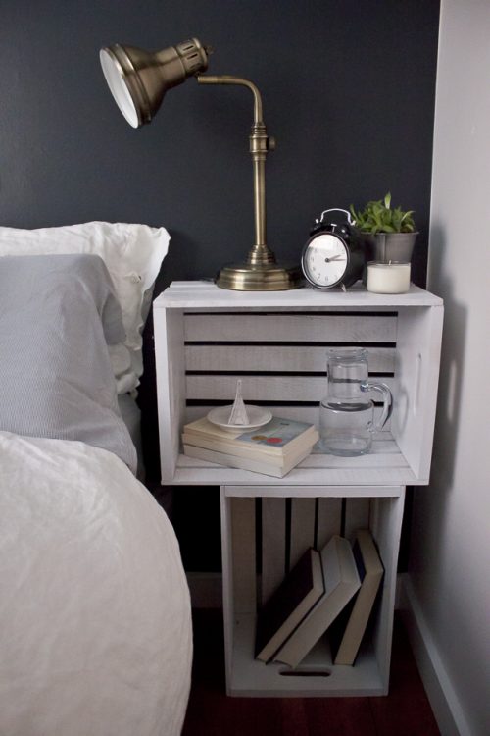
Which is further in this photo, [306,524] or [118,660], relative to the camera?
[306,524]

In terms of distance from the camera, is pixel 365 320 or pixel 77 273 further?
pixel 365 320

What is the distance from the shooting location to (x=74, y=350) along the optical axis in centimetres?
115

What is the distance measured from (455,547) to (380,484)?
0.74ft

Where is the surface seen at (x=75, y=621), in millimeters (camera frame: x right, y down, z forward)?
(-191, 287, 697)

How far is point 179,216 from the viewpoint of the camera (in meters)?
1.56

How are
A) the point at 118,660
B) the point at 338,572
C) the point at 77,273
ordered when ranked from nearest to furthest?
the point at 118,660 → the point at 77,273 → the point at 338,572

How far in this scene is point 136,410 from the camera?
5.00 feet

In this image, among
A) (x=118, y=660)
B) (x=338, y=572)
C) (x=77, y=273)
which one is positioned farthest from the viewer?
(x=338, y=572)

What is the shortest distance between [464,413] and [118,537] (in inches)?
31.4

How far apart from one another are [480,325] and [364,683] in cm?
90

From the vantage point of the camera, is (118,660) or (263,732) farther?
(263,732)

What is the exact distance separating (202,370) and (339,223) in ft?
1.65

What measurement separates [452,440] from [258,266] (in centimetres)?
58

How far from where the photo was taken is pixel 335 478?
1.32m

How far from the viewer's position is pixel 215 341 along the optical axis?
5.19 ft

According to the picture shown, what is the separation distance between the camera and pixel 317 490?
132 centimetres

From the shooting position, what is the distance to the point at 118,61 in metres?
1.18

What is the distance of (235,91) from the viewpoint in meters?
1.48

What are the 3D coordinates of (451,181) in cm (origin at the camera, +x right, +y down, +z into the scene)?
(46, -41, 137)

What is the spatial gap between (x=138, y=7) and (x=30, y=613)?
1.36 m

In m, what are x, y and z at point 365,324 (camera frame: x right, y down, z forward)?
(0.30, -0.11, 1.56)

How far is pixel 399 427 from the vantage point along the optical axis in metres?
1.48
